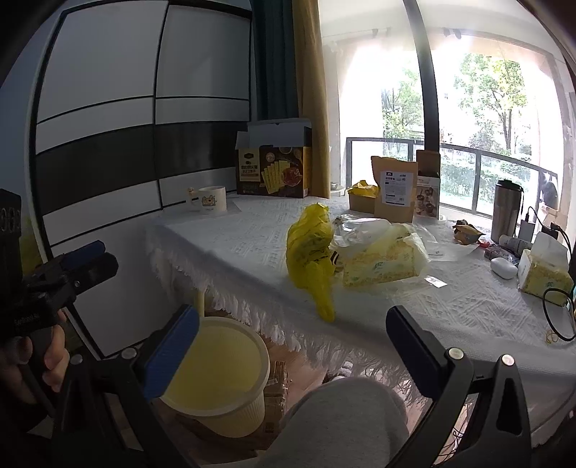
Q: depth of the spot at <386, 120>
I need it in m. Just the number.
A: 2.085
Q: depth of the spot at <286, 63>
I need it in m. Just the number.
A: 0.784
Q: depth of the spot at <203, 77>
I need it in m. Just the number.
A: 0.789
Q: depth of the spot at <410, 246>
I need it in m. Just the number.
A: 0.219
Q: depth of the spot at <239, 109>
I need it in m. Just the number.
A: 1.002
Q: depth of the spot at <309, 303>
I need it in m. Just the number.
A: 0.281
